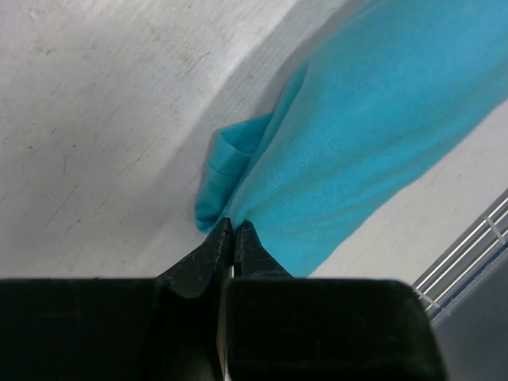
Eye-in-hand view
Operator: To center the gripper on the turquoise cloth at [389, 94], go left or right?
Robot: right
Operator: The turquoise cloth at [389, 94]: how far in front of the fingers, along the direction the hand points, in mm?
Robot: 33
